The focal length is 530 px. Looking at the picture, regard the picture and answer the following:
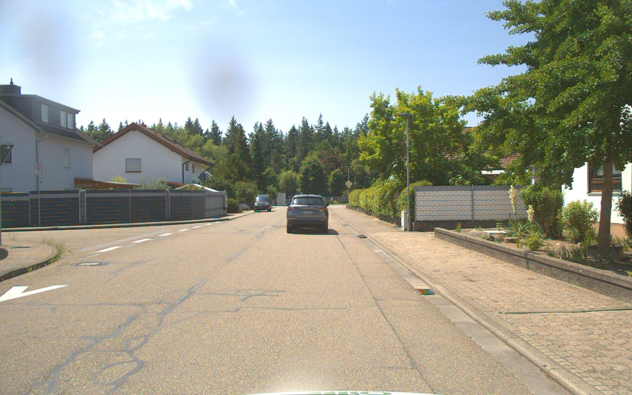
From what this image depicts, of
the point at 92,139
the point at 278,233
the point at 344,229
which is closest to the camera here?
the point at 278,233

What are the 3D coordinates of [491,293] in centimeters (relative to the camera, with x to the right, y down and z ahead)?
(265, 146, 826)

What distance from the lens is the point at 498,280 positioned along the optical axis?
9324mm

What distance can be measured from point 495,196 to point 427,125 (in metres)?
5.25

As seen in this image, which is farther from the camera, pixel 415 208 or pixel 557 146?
pixel 415 208

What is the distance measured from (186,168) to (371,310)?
49.0 metres

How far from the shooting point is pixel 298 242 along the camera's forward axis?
17781 mm

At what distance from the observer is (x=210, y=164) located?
63412 mm

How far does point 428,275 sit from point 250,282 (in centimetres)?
337

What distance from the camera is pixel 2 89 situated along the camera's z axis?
120 ft

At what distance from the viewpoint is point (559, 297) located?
7.70 m

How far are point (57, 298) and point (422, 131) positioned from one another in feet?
63.8

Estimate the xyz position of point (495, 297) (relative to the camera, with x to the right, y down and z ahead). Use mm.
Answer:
(2590, 1456, 7877)

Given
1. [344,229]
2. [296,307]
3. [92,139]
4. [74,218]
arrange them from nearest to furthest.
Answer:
[296,307]
[344,229]
[74,218]
[92,139]

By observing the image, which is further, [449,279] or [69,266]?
[69,266]

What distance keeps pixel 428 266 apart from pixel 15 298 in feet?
25.3

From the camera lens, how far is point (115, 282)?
31.2ft

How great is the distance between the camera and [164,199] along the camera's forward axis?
110 feet

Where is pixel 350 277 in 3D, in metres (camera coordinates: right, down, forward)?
(0.55, 1.51, 10.09)

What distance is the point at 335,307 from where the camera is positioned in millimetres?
7346

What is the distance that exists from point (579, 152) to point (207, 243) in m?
11.5

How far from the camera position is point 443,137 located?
2675 cm
